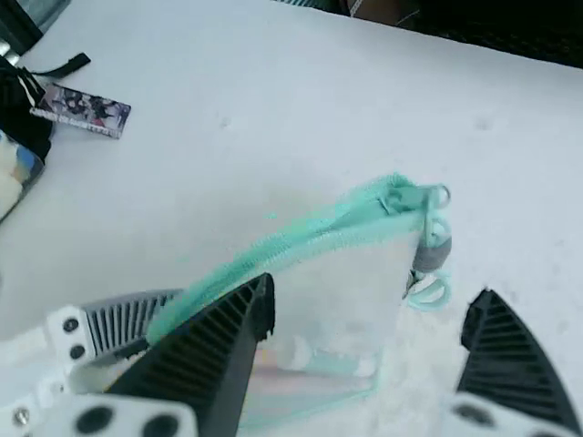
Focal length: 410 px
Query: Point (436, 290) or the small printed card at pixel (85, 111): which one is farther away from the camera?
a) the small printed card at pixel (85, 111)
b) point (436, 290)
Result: a) the small printed card at pixel (85, 111)
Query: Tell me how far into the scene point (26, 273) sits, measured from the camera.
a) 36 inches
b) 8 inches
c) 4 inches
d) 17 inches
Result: d) 17 inches
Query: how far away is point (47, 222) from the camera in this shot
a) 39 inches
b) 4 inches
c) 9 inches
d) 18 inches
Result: d) 18 inches
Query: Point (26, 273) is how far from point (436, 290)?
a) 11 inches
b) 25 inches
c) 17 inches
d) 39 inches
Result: c) 17 inches
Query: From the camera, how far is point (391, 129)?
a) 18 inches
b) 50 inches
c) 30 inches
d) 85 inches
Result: a) 18 inches
